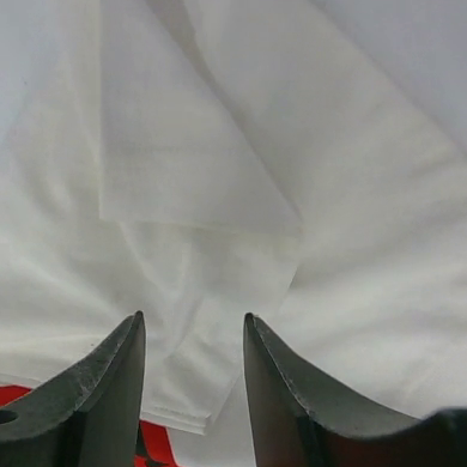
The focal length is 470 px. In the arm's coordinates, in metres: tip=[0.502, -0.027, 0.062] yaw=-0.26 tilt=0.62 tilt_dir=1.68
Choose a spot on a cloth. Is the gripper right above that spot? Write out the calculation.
Cloth: pixel (388, 262)
Where the gripper would land: (222, 279)
Gap right in the picture ~ 0.064 m
Gap up in the picture ~ 0.012 m
Picture right, in the arm's axes = (cos(yaw), sin(yaw)) = (cos(-0.26), sin(-0.26)) = (0.966, -0.257)
Picture up, in the arm's axes = (-sin(yaw), cos(yaw)) = (0.257, 0.966)
Move = gap right * picture right + gap up * picture up = 0.064 * (0.966, -0.257) + 0.012 * (0.257, 0.966) = (0.065, -0.005) m
Target = tip + move = (0.502, -0.027) + (0.065, -0.005) = (0.567, -0.032) m
Distance to move = sqrt(0.065**2 + (-0.005)**2) = 0.065 m
Lined up (within 0.02 m)? 0.065 >= 0.02, so no
